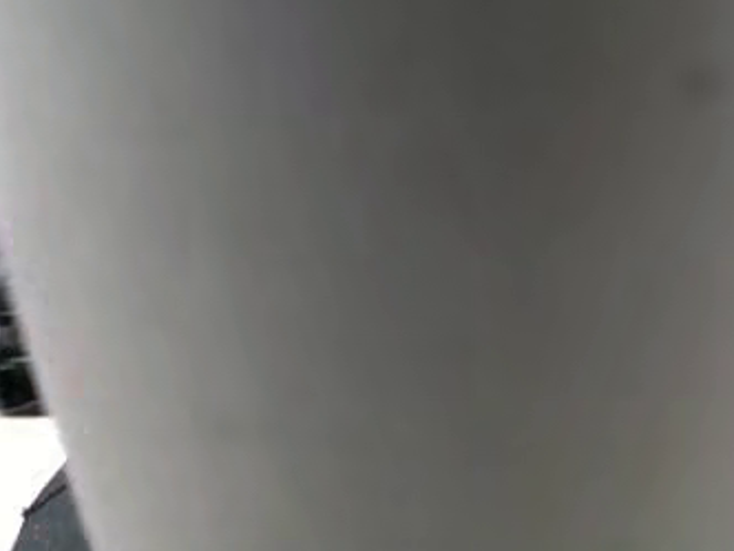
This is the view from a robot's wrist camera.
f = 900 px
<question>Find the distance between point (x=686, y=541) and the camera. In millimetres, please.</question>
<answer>54 millimetres</answer>
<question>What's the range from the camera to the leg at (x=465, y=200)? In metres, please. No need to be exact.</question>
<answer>0.04 metres</answer>
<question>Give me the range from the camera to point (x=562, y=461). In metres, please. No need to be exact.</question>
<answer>0.05 metres</answer>
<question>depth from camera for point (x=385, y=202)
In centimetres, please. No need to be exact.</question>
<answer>4 centimetres</answer>
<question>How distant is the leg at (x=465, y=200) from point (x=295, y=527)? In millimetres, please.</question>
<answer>22 millimetres</answer>
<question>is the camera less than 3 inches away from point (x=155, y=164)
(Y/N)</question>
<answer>Y</answer>
